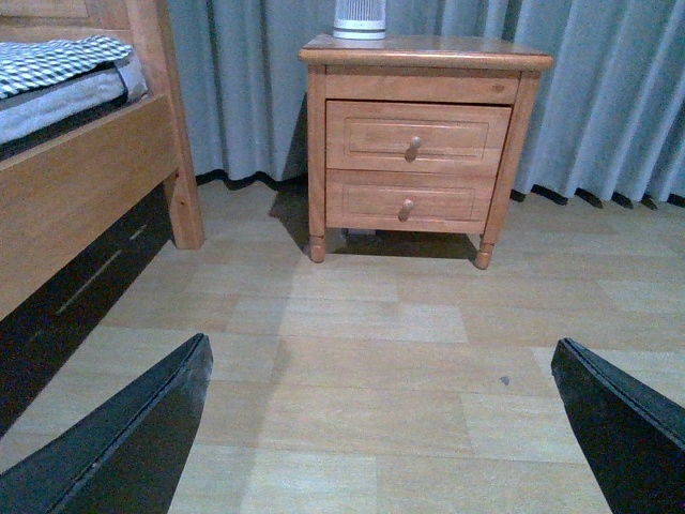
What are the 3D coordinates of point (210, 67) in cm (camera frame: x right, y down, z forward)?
(-37.0, -54.7, 119.0)

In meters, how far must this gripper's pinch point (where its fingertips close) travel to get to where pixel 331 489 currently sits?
0.543

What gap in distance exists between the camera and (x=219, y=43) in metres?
1.121

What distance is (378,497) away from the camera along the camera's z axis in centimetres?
55.9

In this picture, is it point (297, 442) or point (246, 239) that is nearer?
point (297, 442)

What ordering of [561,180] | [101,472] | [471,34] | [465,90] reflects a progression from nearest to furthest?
[101,472] → [465,90] → [471,34] → [561,180]

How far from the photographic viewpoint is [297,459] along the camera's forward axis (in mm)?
601

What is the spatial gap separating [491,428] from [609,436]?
2.083 feet

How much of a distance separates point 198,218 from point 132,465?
1042 mm

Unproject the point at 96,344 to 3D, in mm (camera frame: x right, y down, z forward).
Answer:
(-445, 147, 769)

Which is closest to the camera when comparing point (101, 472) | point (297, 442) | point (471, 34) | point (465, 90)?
point (101, 472)

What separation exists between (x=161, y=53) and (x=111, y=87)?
14.5cm

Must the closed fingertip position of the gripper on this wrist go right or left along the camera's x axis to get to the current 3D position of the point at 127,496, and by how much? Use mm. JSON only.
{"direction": "left", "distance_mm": 44}

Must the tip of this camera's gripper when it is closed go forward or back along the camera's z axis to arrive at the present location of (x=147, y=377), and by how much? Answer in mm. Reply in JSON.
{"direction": "back", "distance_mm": 21}

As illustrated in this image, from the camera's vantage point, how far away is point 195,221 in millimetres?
1034

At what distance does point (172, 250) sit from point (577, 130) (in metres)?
1.191

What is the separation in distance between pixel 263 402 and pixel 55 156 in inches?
18.18

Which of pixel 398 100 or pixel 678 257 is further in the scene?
pixel 678 257

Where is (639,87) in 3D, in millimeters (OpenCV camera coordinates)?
(822, -486, 1170)

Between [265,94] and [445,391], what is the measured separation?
0.955 metres

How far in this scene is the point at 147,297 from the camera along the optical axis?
89.7cm

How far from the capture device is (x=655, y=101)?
119.9 centimetres

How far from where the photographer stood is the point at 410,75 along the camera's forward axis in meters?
0.809

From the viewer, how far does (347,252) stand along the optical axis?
108.4cm

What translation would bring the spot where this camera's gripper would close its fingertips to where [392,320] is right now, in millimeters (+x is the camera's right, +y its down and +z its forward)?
(92, 95, 763)

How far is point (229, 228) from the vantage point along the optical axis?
1.164 meters
